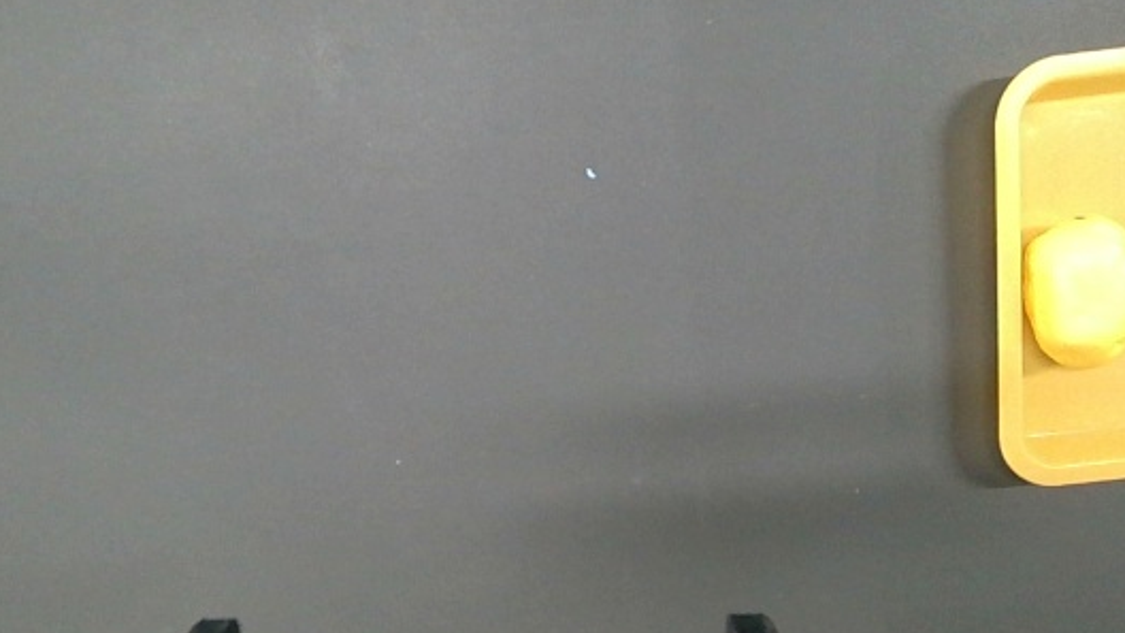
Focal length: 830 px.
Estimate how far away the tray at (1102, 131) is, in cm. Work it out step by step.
Real span ≈ 26.1 cm
Edges: (1104, 52), (1104, 478)
Span in the image = 478 - 52 = 426 px
Distance = focal length · real span / span in the image = 830 · 26.1 / 426 = 50.9 cm
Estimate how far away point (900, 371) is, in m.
0.532
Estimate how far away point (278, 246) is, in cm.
52.0
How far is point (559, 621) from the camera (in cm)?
56.5
